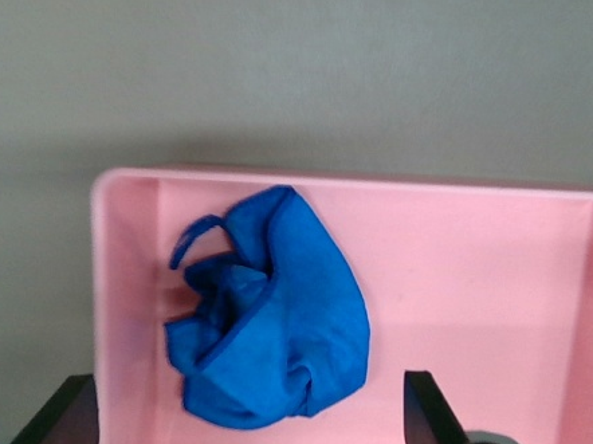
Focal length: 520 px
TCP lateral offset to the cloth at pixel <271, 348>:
4 mm right
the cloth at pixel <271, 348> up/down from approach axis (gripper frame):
53 mm down
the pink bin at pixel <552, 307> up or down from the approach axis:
down
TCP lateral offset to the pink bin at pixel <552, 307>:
203 mm right
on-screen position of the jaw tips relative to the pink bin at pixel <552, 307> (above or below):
below
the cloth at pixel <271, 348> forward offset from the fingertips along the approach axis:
148 mm
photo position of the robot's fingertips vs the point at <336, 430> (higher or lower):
higher
